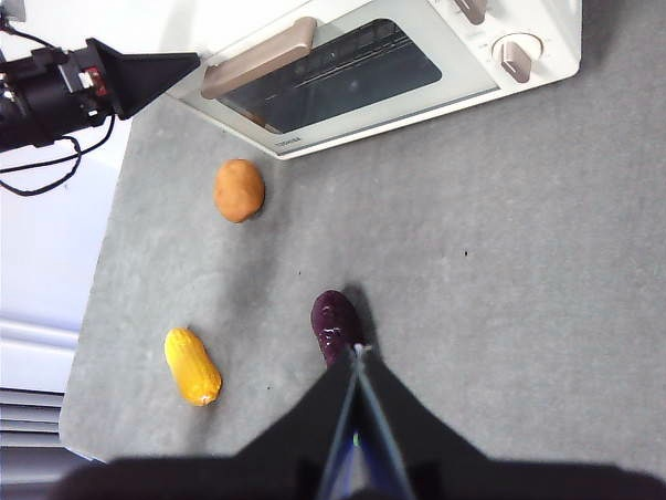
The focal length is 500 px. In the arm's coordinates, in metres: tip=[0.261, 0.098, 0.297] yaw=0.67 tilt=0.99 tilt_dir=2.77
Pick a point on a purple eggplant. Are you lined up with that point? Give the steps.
Purple eggplant: at (335, 323)
Spot straight below the gripper: (616, 447)
Error right in the image ≈ -0.222 m
Error up in the image ≈ 0.121 m
Image right, in the arm's axes = (cos(yaw), sin(yaw)) = (cos(0.67), sin(0.67)) = (0.784, 0.621)
Image up, in the arm's axes = (-sin(yaw), cos(yaw)) = (-0.621, 0.784)
Move = error right × image right + error up × image up = -0.222 × (0.784, 0.621) + 0.121 × (-0.621, 0.784) = (-0.249, -0.043) m
Goal = tip + move = (0.261, 0.098) + (-0.249, -0.043) = (0.012, 0.055) m
Length of the move = √((-0.249)² + (-0.043)²) = 0.253 m
Lined up (within 0.02 m)? 0.253 ≥ 0.02, so no
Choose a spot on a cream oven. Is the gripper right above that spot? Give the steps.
Cream oven: at (363, 79)
Spot straight below the gripper: (616, 447)
Error right in the image ≈ -0.122 m
Error up in the image ≈ 0.306 m
Image right, in the arm's axes = (cos(yaw), sin(yaw)) = (cos(0.67), sin(0.67)) = (0.784, 0.621)
Image up, in the arm's axes = (-sin(yaw), cos(yaw)) = (-0.621, 0.784)
Move = error right × image right + error up × image up = -0.122 × (0.784, 0.621) + 0.306 × (-0.621, 0.784) = (-0.286, 0.164) m
Goal = tip + move = (0.261, 0.098) + (-0.286, 0.164) = (-0.025, 0.262) m
Length of the move = √((-0.286)² + 0.164²) = 0.330 m
Lined up (within 0.02 m)? 0.330 ≥ 0.02, so no
